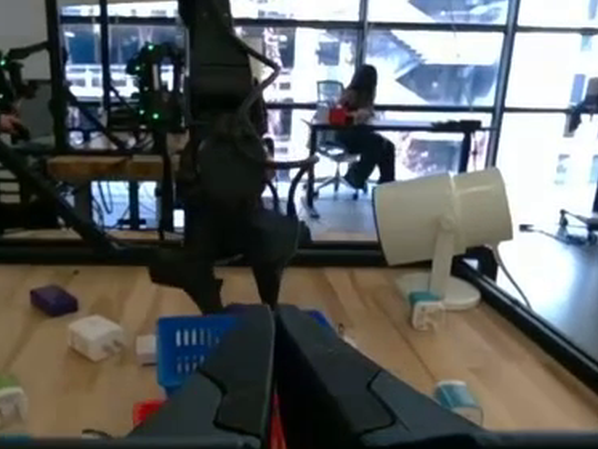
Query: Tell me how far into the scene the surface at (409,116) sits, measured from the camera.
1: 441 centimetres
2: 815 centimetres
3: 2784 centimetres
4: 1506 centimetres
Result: 1: 441 centimetres
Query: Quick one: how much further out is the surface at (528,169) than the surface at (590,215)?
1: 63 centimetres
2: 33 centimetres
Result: 1: 63 centimetres
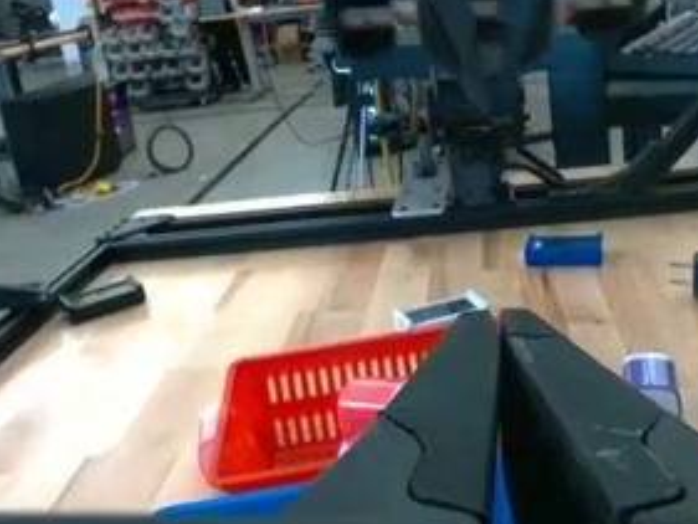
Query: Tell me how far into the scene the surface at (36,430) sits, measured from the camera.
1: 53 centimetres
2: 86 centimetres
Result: 1: 53 centimetres
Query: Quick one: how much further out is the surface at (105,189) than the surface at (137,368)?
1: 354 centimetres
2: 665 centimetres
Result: 1: 354 centimetres
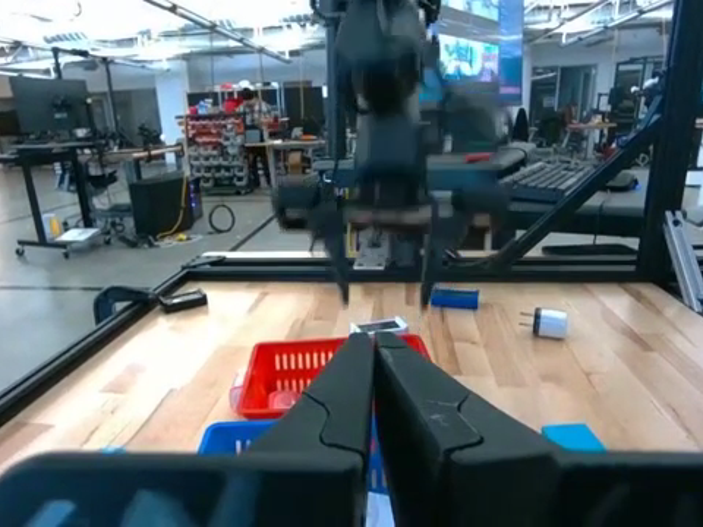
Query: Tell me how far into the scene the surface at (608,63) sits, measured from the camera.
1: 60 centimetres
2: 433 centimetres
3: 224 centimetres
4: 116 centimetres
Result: 2: 433 centimetres
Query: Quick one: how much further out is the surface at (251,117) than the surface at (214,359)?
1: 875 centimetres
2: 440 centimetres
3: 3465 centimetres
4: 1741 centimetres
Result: 2: 440 centimetres
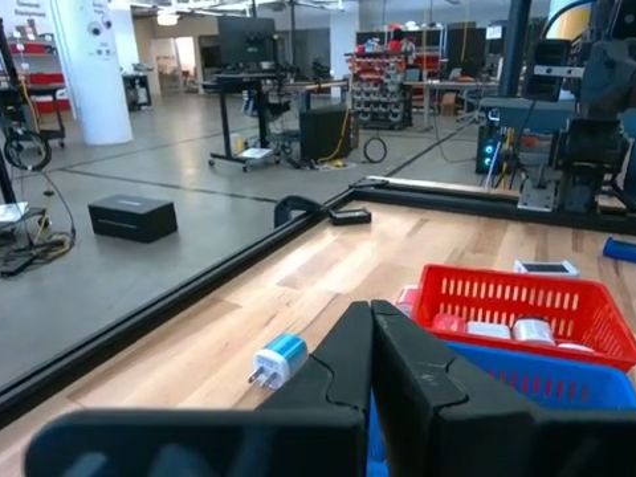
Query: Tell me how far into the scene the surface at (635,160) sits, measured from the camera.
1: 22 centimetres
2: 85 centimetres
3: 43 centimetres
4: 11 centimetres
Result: 2: 85 centimetres
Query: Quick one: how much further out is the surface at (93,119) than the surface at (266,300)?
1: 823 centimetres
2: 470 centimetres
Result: 2: 470 centimetres
